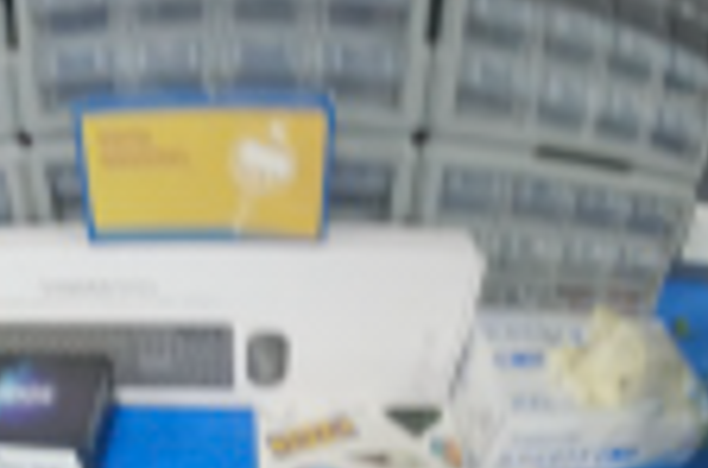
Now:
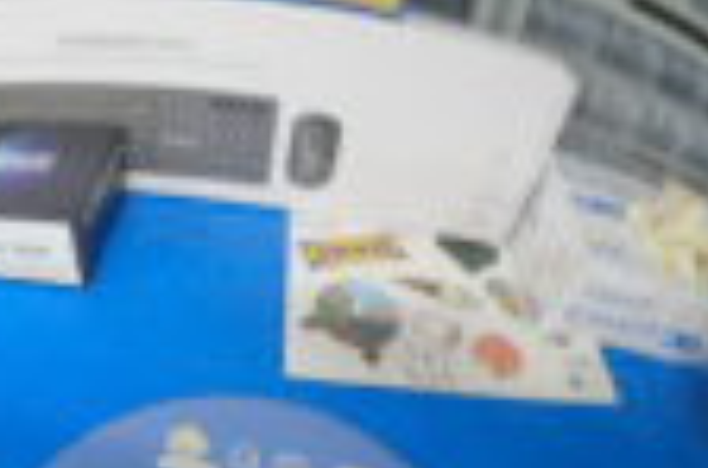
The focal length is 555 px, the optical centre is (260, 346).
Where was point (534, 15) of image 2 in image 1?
[447, 194]
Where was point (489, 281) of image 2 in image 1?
[433, 441]
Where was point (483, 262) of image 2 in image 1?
[426, 424]
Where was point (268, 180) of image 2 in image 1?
[233, 384]
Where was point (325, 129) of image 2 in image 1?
[274, 343]
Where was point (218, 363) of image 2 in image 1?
out of view
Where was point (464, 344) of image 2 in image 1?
out of view
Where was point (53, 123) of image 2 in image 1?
[48, 353]
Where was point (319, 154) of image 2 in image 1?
[273, 361]
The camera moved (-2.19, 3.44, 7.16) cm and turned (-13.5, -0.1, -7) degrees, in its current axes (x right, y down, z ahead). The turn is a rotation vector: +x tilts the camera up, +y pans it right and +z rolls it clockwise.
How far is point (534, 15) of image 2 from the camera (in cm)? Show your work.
Same point in image 1: (447, 194)
Lens distortion: too large to triangulate
Depth by eye ≈ 28.3 cm
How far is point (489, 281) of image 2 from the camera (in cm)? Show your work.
Same point in image 1: (433, 441)
Lens distortion: too large to triangulate
Depth by eye ≈ 34.1 cm
